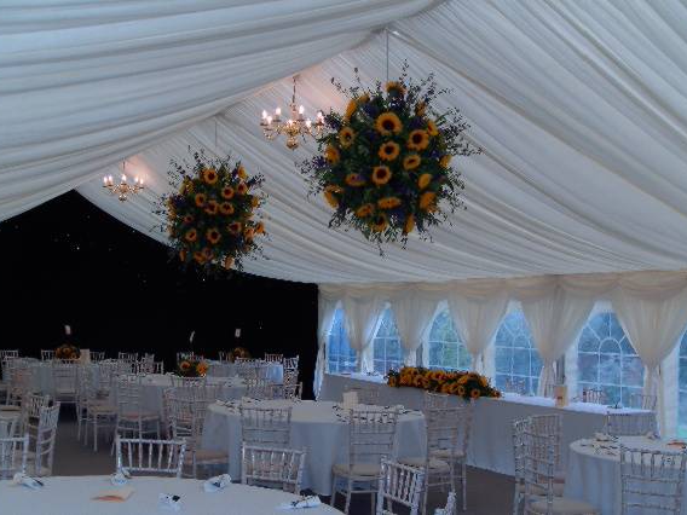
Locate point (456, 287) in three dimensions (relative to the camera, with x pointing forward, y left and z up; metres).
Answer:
(13.18, -1.70, -0.45)

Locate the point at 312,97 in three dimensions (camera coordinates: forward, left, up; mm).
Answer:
(8370, 294, 1528)

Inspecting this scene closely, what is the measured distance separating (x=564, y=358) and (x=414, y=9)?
23.3ft

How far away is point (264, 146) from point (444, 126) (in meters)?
3.09

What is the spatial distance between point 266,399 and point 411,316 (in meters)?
5.08

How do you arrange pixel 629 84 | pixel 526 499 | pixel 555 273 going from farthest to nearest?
pixel 555 273
pixel 526 499
pixel 629 84

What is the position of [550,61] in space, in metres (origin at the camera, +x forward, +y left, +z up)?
(5.34, -1.26, 1.20)

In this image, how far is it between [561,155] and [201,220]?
3169 millimetres

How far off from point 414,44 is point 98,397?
976cm

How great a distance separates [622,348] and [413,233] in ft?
10.1

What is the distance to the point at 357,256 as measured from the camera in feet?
41.2

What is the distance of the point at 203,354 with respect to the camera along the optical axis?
56.5 ft

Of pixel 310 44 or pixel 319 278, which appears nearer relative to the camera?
pixel 310 44

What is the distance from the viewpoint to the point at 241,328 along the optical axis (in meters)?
17.5

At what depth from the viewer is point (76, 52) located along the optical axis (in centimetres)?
339

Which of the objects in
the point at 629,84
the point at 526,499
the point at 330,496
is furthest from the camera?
the point at 330,496

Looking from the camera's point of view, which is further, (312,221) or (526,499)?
(312,221)

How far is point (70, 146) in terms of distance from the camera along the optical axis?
15.7 feet

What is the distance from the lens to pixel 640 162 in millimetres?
6131

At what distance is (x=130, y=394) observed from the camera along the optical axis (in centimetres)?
1051

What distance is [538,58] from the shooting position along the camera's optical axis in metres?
5.36

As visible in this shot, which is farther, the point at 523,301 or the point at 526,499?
the point at 523,301

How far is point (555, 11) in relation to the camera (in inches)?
189
